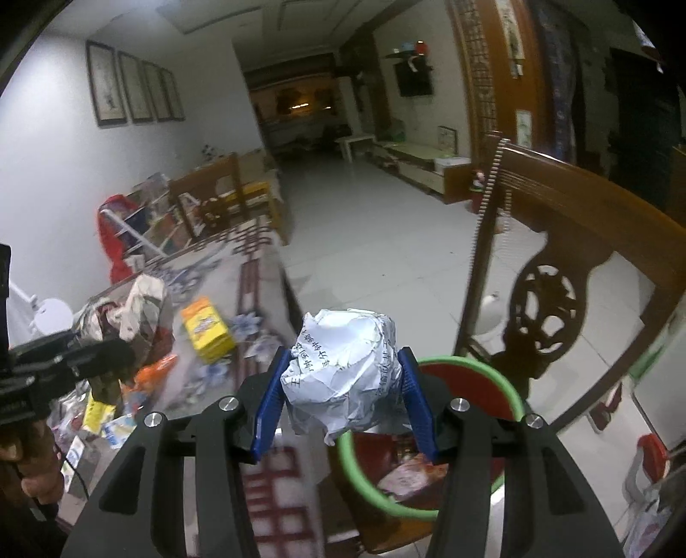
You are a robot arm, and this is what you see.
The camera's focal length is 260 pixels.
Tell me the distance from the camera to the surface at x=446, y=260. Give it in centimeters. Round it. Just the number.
162
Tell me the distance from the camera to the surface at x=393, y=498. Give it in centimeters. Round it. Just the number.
34
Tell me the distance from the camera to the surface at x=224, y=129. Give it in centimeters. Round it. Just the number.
285
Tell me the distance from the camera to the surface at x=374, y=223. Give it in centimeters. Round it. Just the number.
220
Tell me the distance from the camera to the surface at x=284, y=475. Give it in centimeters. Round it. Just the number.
21
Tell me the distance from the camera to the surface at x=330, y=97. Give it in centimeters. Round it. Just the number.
432
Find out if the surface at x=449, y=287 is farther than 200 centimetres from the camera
Nope
